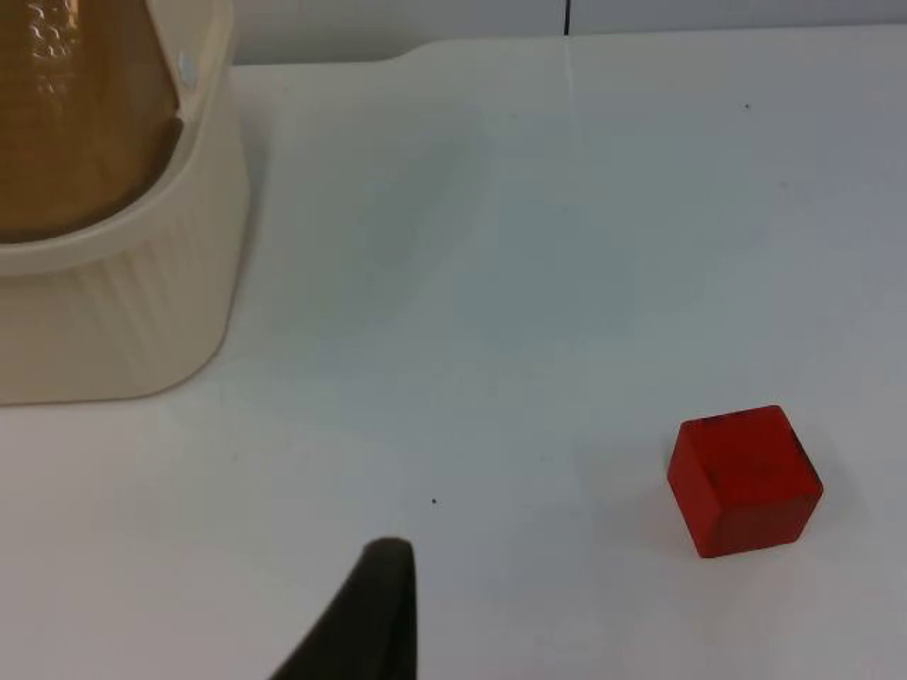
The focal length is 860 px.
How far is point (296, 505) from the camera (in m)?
0.432
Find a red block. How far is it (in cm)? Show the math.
Position in the image: (744, 480)
Edge pixels: (673, 494), (814, 468)
Apparent size = sqrt((814 - 673)^2 + (494 - 468)^2) = 143 px
Actual size: about 6.7 cm
Depth = focal length * actual size / apparent size = 860 * 6.7 / 143 = 40.3 cm
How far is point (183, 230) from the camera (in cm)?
42.3
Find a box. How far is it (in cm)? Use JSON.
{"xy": [121, 303], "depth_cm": 42.1}
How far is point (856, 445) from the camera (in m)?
0.443
